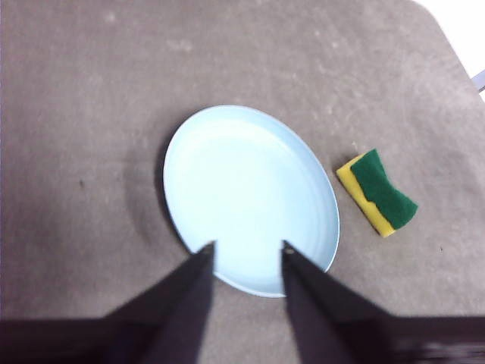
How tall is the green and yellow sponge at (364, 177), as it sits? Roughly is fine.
5 centimeters
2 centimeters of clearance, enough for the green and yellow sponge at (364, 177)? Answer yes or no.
No
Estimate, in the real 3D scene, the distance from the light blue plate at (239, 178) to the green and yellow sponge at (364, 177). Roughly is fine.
18 centimeters
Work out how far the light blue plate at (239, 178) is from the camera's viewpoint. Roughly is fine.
36 centimeters
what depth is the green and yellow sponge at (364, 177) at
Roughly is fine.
44 centimeters
